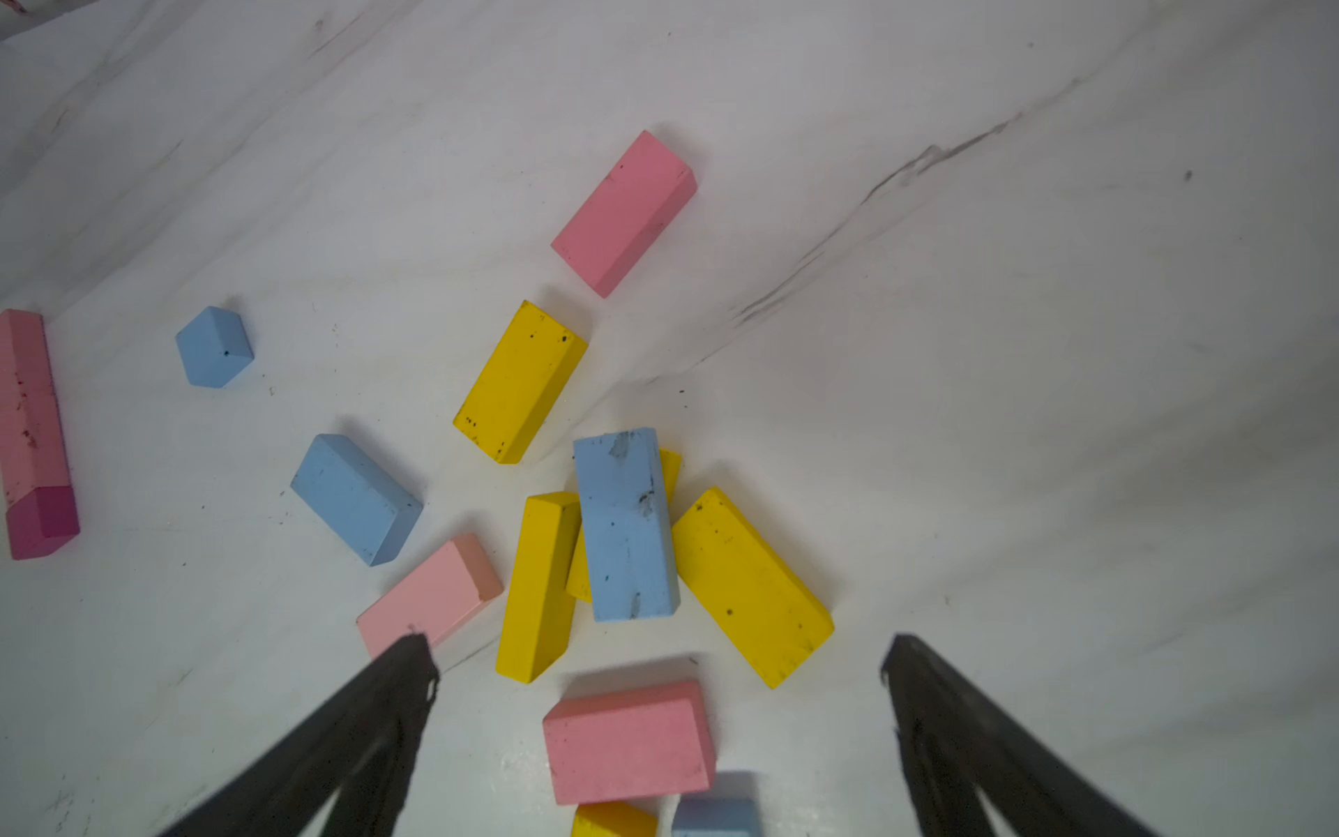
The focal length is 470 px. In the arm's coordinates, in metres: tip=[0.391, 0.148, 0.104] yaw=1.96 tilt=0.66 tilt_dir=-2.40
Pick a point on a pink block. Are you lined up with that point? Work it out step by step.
Pink block: pixel (648, 187)
Spot straight below the gripper: (711, 587)
Offset right in the picture ~ -0.023 m
Offset up in the picture ~ 0.147 m
Picture right, in the arm's axes = (cos(yaw), sin(yaw)) = (cos(1.96), sin(1.96)) = (-0.379, 0.925)
Picture up, in the arm's axes = (-sin(yaw), cos(yaw)) = (-0.925, -0.379)
Move = offset right * picture right + offset up * picture up = -0.023 * (-0.379, 0.925) + 0.147 * (-0.925, -0.379) = (-0.127, -0.077) m
New position = tip + move = (0.391, 0.148) + (-0.127, -0.077) = (0.264, 0.071) m
Length of the move = sqrt((-0.127)**2 + (-0.077)**2) = 0.149 m
Lined up (within 0.02 m)? 0.149 >= 0.02, so no
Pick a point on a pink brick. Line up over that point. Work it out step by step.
Pink brick: pixel (448, 588)
Spot straight below the gripper: (711, 587)
Offset right in the picture ~ -0.111 m
Offset up in the picture ~ -0.007 m
Picture right, in the arm's axes = (cos(yaw), sin(yaw)) = (cos(1.96), sin(1.96)) = (-0.379, 0.925)
Picture up, in the arm's axes = (-sin(yaw), cos(yaw)) = (-0.925, -0.379)
Move = offset right * picture right + offset up * picture up = -0.111 * (-0.379, 0.925) + (-0.007) * (-0.925, -0.379) = (0.049, -0.100) m
New position = tip + move = (0.391, 0.148) + (0.049, -0.100) = (0.440, 0.048) m
Length of the move = sqrt(0.049**2 + (-0.100)**2) = 0.111 m
Lined up before moving (within 0.02 m)? 0.111 >= 0.02, so no
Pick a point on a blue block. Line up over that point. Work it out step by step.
Blue block: pixel (351, 492)
Spot straight below the gripper: (711, 587)
Offset right in the picture ~ -0.165 m
Offset up in the picture ~ 0.029 m
Picture right, in the arm's axes = (cos(yaw), sin(yaw)) = (cos(1.96), sin(1.96)) = (-0.379, 0.925)
Picture up, in the arm's axes = (-sin(yaw), cos(yaw)) = (-0.925, -0.379)
Move = offset right * picture right + offset up * picture up = -0.165 * (-0.379, 0.925) + 0.029 * (-0.925, -0.379) = (0.036, -0.164) m
New position = tip + move = (0.391, 0.148) + (0.036, -0.164) = (0.427, -0.016) m
Length of the move = sqrt(0.036**2 + (-0.164)**2) = 0.168 m
Lined up before moving (within 0.02 m)? 0.168 >= 0.02, so no
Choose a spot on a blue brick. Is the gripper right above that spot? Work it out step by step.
Blue brick: pixel (211, 341)
Spot straight below the gripper: (711, 587)
Offset right in the picture ~ -0.265 m
Offset up in the picture ~ 0.101 m
Picture right, in the arm's axes = (cos(yaw), sin(yaw)) = (cos(1.96), sin(1.96)) = (-0.379, 0.925)
Picture up, in the arm's axes = (-sin(yaw), cos(yaw)) = (-0.925, -0.379)
Move = offset right * picture right + offset up * picture up = -0.265 * (-0.379, 0.925) + 0.101 * (-0.925, -0.379) = (0.007, -0.283) m
New position = tip + move = (0.391, 0.148) + (0.007, -0.283) = (0.398, -0.135) m
Length of the move = sqrt(0.007**2 + (-0.283)**2) = 0.283 m
Lined up (within 0.02 m)? 0.283 >= 0.02, so no
